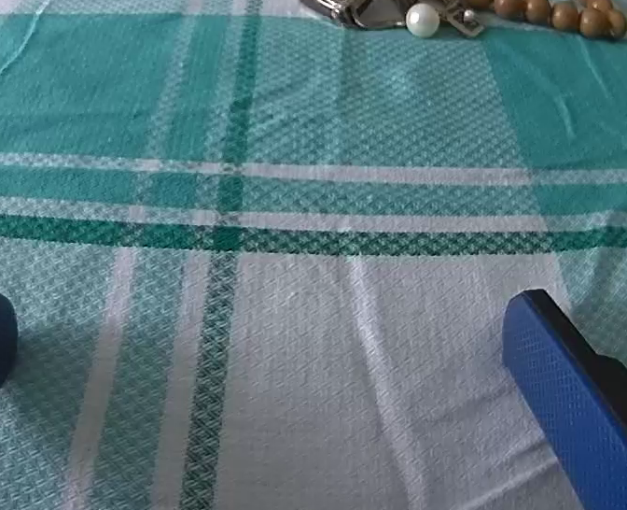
<question>Tell me the distance from the viewpoint to point (269, 87).</question>
<answer>0.163 meters.</answer>
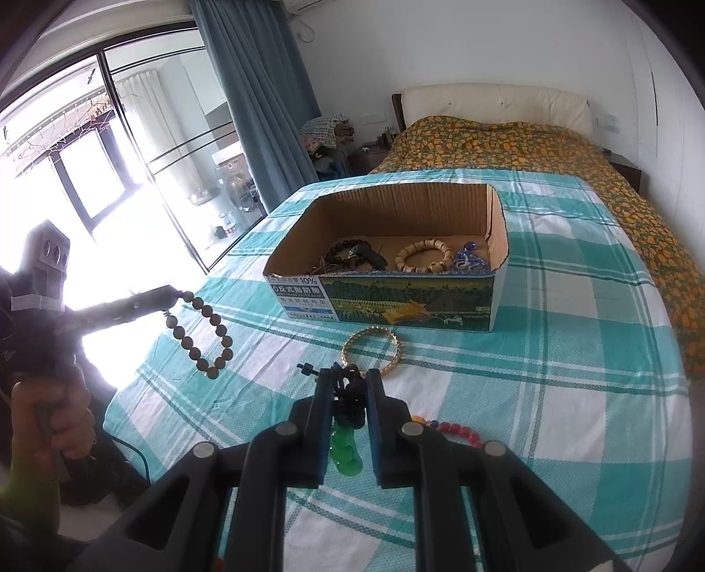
<question>Tell me the distance from the viewpoint to point (219, 211).</question>
<answer>2.725 meters.</answer>
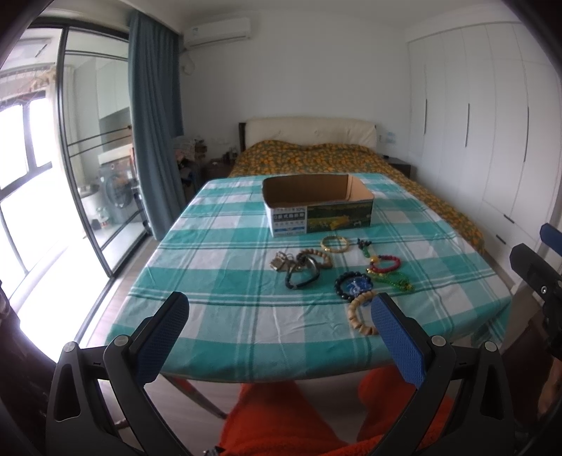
<question>Tell me the distance from the viewpoint to point (176, 280).</question>
<answer>0.418 meters.</answer>
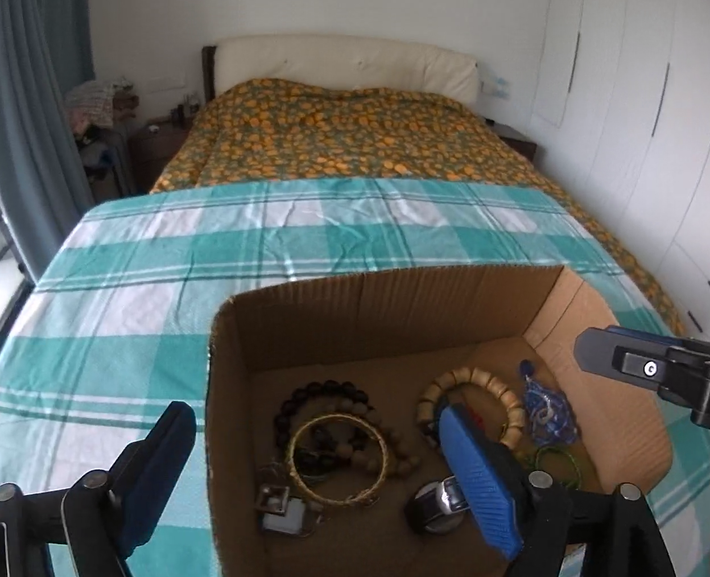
<question>Tell me the distance from the viewpoint to point (154, 553).</question>
<answer>0.155 meters.</answer>
